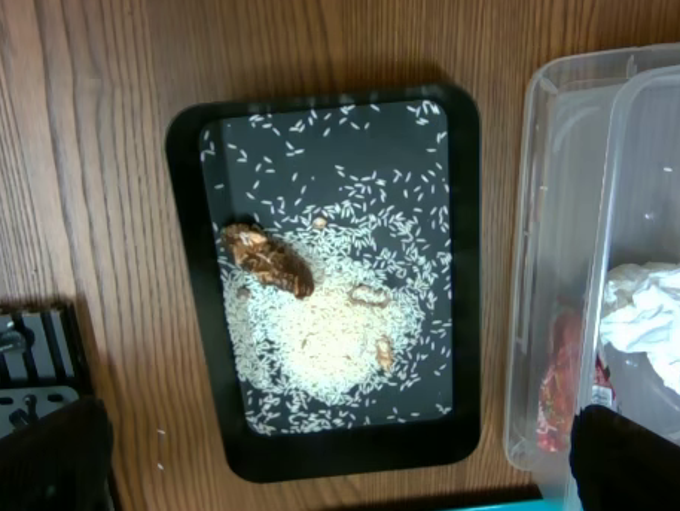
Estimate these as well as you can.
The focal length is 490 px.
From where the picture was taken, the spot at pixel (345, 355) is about 37.0 centimeters away.
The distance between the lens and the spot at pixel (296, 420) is 38.9 centimeters.
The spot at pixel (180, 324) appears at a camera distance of 36.2 centimeters.
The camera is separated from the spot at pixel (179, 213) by 32.6 centimeters.
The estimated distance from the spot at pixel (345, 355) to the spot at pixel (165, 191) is 17.7 centimeters.
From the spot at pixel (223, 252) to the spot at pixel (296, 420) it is 15.0 centimeters.
